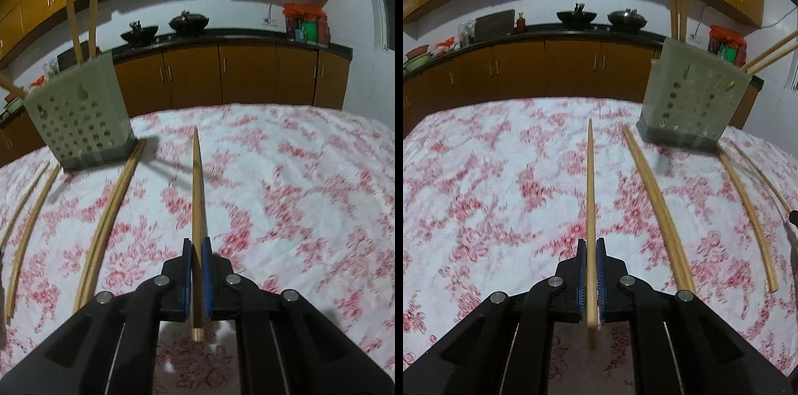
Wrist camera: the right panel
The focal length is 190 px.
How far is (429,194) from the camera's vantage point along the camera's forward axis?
14.3cm

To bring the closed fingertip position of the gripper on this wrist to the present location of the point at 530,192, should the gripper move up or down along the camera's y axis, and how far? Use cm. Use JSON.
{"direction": "up", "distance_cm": 3.9}

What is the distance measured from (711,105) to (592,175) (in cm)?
18.5

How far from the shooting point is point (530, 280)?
0.115 metres

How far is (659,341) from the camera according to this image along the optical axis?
4.4 centimetres

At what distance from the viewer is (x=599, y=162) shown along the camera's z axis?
20.2 cm

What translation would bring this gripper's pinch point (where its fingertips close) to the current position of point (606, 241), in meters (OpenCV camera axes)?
(0.012, -0.001, 0.013)

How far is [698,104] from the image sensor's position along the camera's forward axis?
19.5 cm

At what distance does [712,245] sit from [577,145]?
0.183 metres

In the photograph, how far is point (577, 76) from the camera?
1.116 meters

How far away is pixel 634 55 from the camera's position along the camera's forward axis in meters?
1.009

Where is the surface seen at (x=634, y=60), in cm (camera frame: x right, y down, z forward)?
(25.0, -95.2, 104.3)

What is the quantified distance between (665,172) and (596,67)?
48.52 inches

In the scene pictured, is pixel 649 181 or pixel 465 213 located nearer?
pixel 465 213

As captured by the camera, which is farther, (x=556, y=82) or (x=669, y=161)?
(x=556, y=82)

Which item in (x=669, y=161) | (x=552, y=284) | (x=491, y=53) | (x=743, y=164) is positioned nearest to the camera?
(x=552, y=284)

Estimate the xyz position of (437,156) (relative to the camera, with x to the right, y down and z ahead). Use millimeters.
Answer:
(-225, -58, 182)

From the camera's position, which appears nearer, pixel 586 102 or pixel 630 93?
pixel 586 102

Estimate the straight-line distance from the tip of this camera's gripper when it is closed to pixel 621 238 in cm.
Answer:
2.9

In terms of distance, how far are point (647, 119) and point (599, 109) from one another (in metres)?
0.100

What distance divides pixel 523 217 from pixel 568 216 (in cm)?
3.8

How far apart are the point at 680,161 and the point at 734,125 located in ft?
6.142

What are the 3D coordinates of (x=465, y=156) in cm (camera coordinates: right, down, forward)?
(-16.6, -5.1, 18.6)

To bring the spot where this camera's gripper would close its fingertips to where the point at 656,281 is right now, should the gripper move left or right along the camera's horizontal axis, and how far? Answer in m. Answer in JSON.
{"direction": "right", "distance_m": 0.049}

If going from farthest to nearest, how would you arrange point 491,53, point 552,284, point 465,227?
point 491,53, point 465,227, point 552,284

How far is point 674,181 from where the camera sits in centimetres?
19.8

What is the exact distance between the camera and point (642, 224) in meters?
0.157
